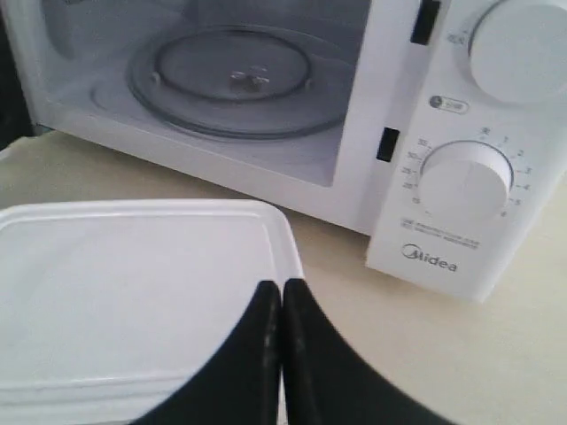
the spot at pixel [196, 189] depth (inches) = 15.3
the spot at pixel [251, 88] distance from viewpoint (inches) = 17.3
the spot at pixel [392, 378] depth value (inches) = 10.6
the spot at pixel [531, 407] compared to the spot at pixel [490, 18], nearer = spot at pixel [490, 18]
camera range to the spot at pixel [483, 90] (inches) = 8.0
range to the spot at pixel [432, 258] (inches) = 11.0
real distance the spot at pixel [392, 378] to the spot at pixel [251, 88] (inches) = 11.6
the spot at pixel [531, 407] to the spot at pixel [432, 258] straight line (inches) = 4.0
